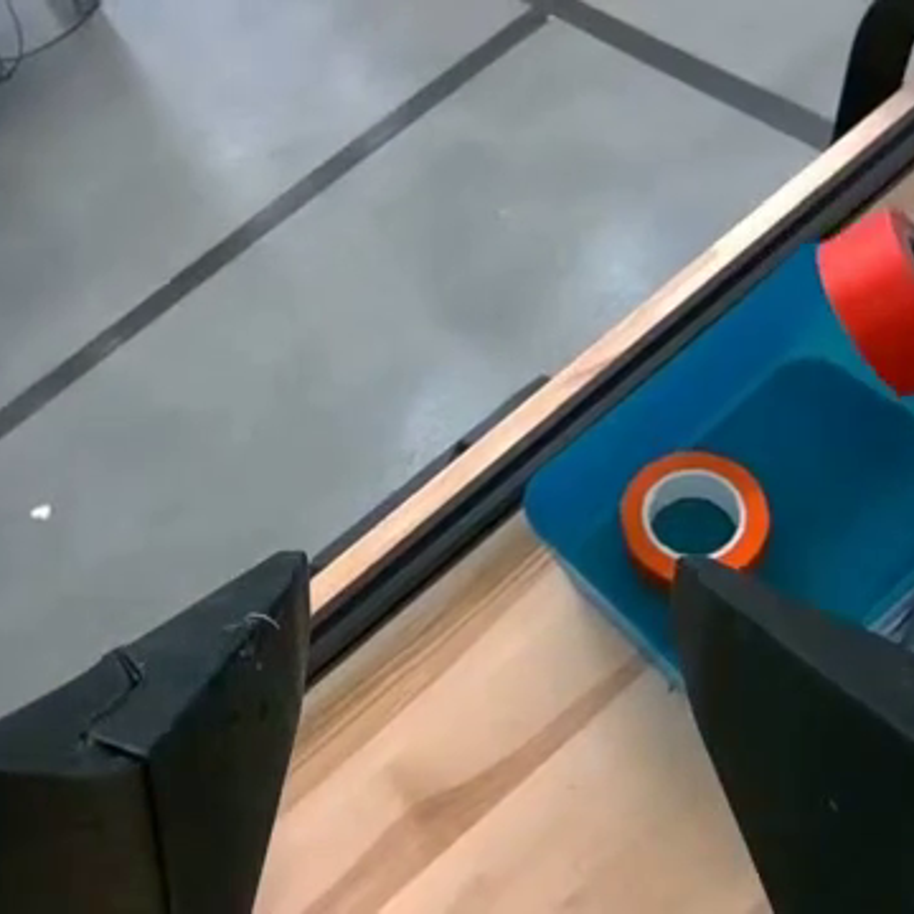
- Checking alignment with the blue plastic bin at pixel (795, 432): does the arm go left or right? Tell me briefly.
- Going by the photo, right.
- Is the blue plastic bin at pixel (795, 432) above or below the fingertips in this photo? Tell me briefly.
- The blue plastic bin at pixel (795, 432) appears above the fingertips in the photo.
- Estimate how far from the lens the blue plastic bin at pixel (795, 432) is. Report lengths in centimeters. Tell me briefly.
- Close to 38.4cm.
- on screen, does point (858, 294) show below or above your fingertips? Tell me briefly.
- Point (858, 294) appears above the fingertips in the camera image.
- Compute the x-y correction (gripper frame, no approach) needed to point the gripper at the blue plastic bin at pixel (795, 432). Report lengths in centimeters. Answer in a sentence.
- It's 16.6cm right and 6.2cm down.
